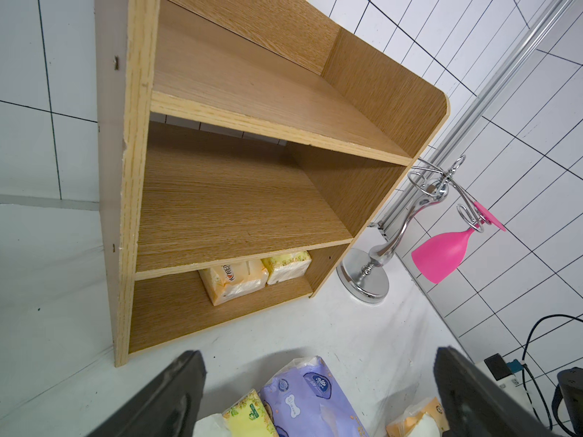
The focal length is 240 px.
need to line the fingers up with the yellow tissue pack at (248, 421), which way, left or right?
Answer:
left
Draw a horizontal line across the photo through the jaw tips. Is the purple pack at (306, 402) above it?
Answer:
no
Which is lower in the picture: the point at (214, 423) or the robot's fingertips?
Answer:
the point at (214, 423)
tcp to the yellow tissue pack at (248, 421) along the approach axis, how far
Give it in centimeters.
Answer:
8.7 cm
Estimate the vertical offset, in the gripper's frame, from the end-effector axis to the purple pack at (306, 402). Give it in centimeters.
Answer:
24.6 cm down
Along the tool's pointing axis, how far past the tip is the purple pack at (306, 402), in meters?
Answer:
0.117 m
